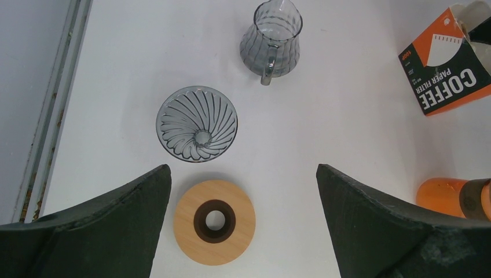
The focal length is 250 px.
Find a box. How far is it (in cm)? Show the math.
Position in the image: (445, 59)
Endpoints: (438, 17), (470, 100)
Size in pixels = √((470 − 438)² + (100 − 17)²) = 89 px
Actual size ≈ 13.9 cm
Depth = focal length × actual size / size in pixels = 250 × 13.9 / 89 = 39.0 cm
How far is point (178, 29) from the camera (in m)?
0.47
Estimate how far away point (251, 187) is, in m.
0.40
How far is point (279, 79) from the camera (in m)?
0.46
